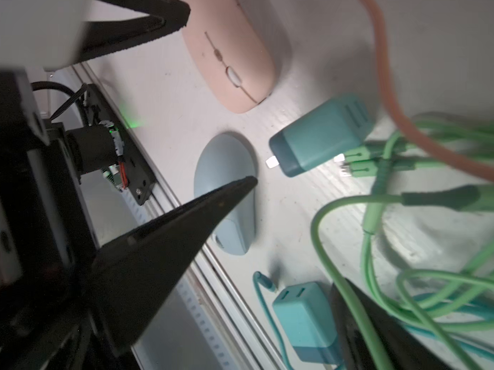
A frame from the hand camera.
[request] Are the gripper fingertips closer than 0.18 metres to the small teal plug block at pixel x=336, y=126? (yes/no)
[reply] Yes.
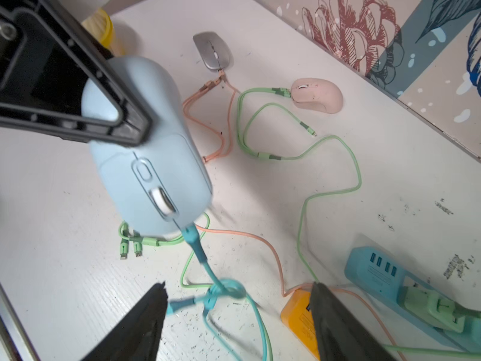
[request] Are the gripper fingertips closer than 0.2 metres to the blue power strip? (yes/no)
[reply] No.
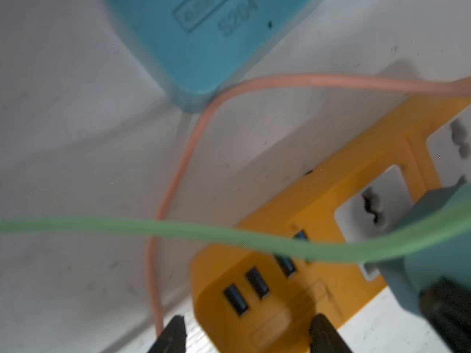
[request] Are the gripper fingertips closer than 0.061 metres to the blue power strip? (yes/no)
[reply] No.
